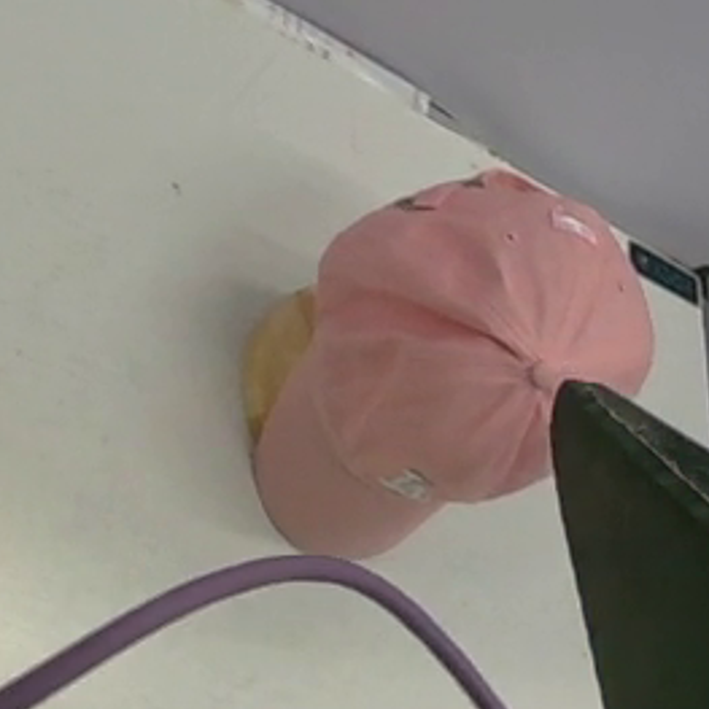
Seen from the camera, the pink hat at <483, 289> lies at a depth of 53cm.
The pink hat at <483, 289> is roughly 17cm across.
